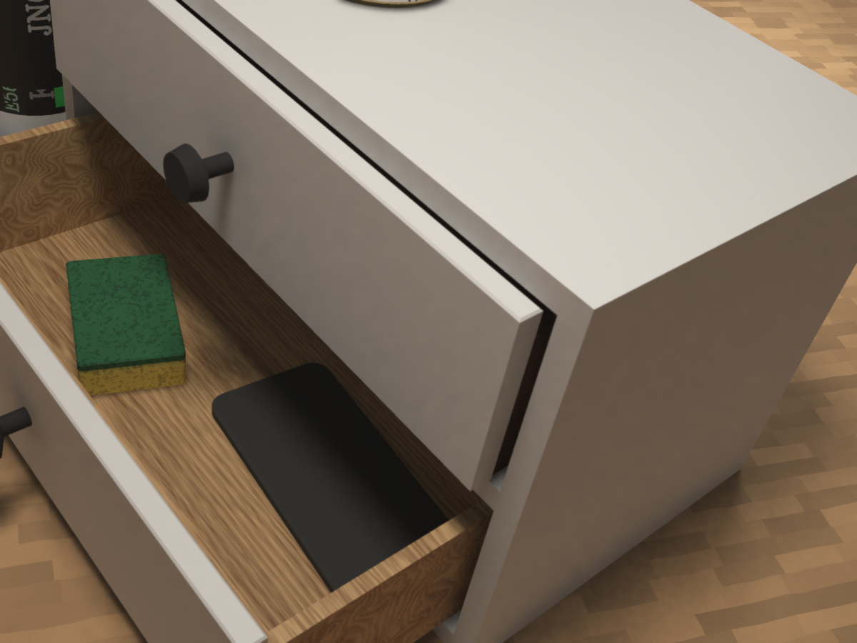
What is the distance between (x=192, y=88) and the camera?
1.609ft

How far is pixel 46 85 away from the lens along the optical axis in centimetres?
71.8

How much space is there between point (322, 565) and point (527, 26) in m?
0.284

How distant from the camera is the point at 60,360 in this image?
1.617 ft

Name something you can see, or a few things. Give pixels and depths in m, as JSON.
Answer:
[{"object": "sponge", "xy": [125, 324], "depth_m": 0.588}]

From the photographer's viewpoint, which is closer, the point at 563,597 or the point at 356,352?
the point at 356,352

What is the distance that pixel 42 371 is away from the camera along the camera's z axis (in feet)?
1.516

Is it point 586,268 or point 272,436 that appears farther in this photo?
point 272,436

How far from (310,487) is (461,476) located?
144 millimetres

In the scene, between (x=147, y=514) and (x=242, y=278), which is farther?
(x=242, y=278)

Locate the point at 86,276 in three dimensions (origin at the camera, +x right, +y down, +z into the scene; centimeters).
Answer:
(-20.4, -2.7, 61.3)

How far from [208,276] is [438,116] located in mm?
291

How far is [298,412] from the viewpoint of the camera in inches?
23.04

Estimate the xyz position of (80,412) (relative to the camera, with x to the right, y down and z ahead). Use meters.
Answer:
(-0.152, 0.040, 0.448)

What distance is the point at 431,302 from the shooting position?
401 millimetres

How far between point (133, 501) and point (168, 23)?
0.224m

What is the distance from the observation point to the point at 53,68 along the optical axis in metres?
0.713

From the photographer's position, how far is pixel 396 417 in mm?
605
